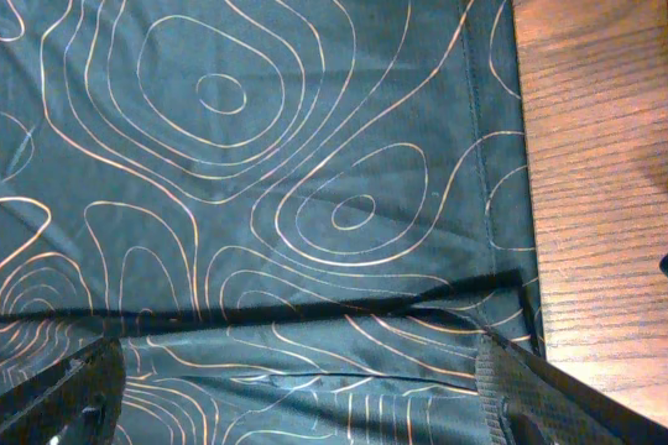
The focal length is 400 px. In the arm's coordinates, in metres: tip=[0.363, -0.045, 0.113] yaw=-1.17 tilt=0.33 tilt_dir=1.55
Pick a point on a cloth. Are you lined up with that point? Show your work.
Cloth: pixel (217, 178)
Going straight down, the gripper lands at: (371, 220)
Gap right in the image ≈ -0.090 m
Gap up in the image ≈ 0.015 m
Image right, in the arm's axes = (cos(yaw), sin(yaw)) = (cos(-1.17), sin(-1.17)) = (0.390, -0.921)
Image up, in the arm's axes = (-sin(yaw), cos(yaw)) = (0.921, 0.390)
Move = gap right × image right + gap up × image up = -0.090 × (0.390, -0.921) + 0.015 × (0.921, 0.390) = (-0.021, 0.089) m
Target = tip + move = (0.363, -0.045) + (-0.021, 0.089) = (0.342, 0.044) m
Distance to move = √((-0.021)² + 0.089²) = 0.091 m
Lined up (within 0.02 m)? 0.091 ≥ 0.02, so no
